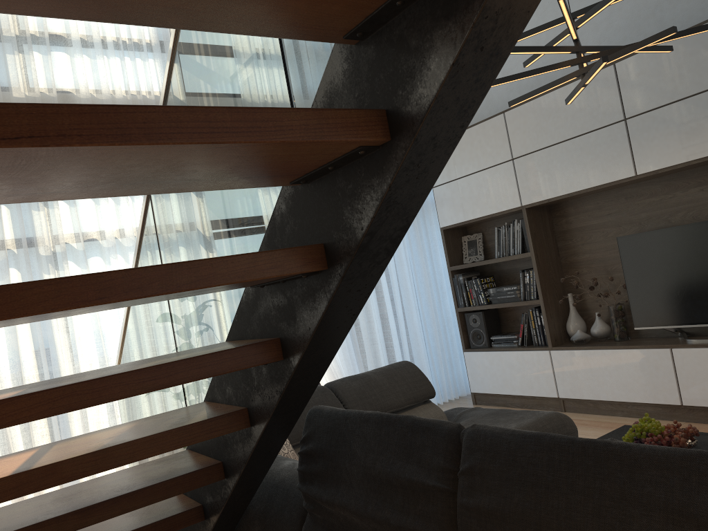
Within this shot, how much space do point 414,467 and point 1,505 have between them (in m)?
3.71

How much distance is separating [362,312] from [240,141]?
4.79 meters

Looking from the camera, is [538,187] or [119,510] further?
[538,187]

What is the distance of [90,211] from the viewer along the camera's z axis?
4.53 m

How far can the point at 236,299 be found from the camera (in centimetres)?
165

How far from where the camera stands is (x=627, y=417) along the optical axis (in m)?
4.46

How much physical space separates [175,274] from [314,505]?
0.92 meters

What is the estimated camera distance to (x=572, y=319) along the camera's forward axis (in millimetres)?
4940

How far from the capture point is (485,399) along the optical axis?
222 inches

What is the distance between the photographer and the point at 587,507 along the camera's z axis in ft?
3.13

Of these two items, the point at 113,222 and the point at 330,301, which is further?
the point at 113,222

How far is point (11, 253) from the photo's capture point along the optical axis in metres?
4.18

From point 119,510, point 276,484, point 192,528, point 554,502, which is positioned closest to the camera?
point 554,502

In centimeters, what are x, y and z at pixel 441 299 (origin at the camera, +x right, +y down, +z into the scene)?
(88, 34, 614)

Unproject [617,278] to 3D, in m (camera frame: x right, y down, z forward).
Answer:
(2.03, 0.10, 4.73)

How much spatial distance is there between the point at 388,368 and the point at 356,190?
2902mm

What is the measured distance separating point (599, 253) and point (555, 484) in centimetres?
416

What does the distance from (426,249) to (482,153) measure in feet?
4.26

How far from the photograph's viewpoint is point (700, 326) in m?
4.12

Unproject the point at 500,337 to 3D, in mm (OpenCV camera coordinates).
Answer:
(1312, 645, 5476)

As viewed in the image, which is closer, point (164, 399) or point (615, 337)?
point (164, 399)

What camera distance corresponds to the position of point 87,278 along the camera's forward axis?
926 mm

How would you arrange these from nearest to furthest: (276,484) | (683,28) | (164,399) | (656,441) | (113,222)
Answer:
(276,484), (164,399), (656,441), (683,28), (113,222)
